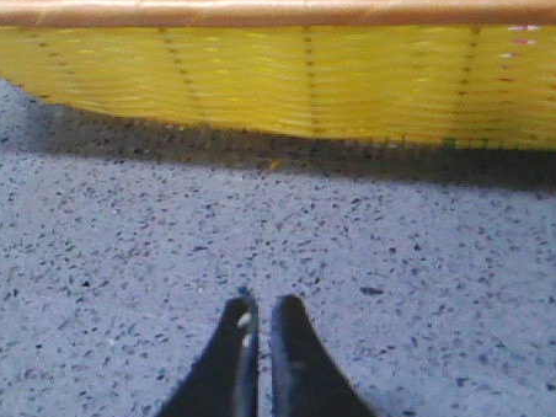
The vertical component of the yellow basket seen at (265, 67)'s offset from the gripper axis, in the wrist image, is 0.036m up.
Moving straight along its axis, the tool tip reaches the level of the yellow basket seen at (265, 67) after 0.097m.
